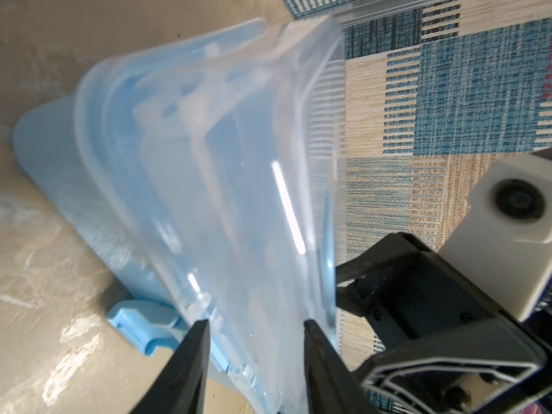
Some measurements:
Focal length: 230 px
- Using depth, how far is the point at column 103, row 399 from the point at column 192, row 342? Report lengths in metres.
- ~0.124m
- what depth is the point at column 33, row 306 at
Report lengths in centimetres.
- ~10.3cm
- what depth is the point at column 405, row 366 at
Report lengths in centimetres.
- ~11.3cm
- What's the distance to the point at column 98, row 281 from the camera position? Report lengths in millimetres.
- ~130mm
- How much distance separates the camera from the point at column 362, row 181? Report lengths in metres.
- ~0.608m
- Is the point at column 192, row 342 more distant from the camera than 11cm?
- no
